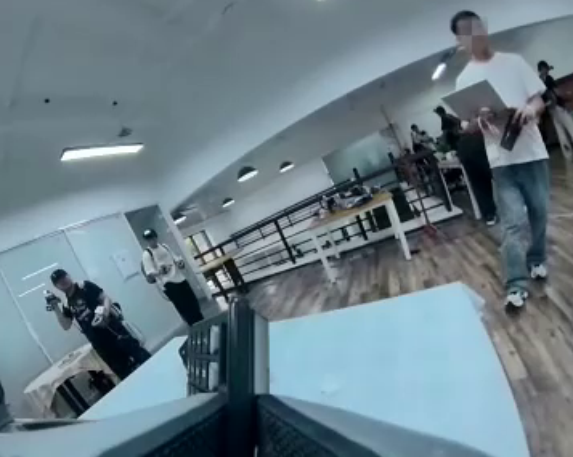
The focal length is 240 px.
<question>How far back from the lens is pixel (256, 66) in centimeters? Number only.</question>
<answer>351</answer>
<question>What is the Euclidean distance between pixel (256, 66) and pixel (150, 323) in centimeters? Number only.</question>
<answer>438</answer>
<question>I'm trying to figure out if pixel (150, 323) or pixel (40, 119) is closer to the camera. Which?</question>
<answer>pixel (40, 119)</answer>
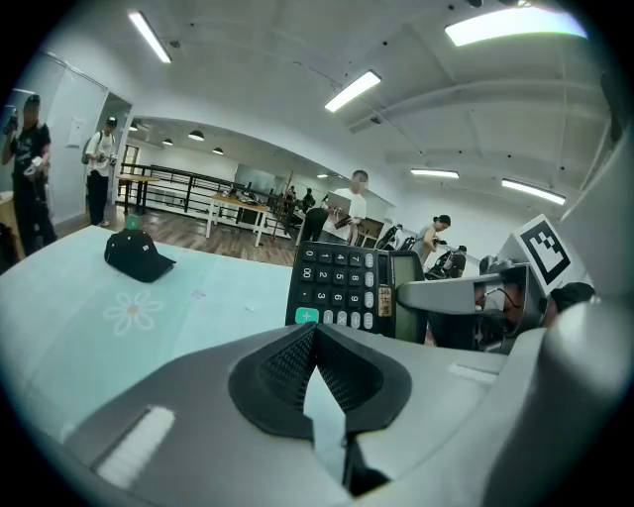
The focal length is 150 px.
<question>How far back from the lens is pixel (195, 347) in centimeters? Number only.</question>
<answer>23</answer>
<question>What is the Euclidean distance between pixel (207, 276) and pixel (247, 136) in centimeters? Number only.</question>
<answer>362</answer>
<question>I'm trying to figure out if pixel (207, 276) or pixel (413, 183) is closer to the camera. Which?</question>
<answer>pixel (207, 276)</answer>
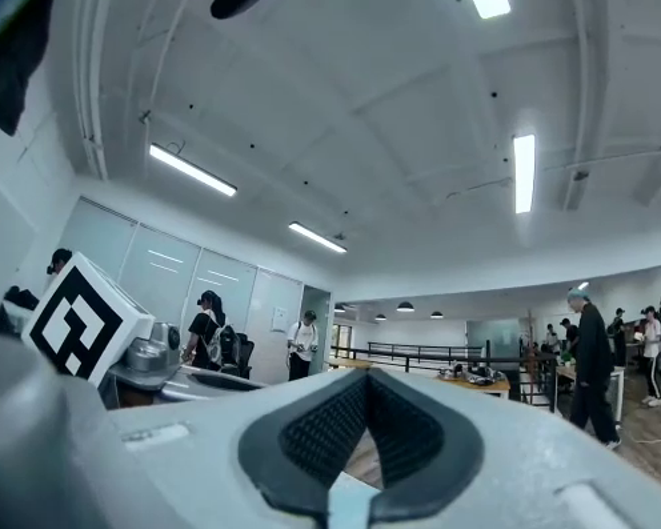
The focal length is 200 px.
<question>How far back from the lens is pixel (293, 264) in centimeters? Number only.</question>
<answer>434</answer>
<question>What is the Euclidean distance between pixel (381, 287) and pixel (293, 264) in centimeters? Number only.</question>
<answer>197</answer>
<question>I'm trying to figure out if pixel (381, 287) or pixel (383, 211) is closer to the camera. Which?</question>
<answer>pixel (383, 211)</answer>
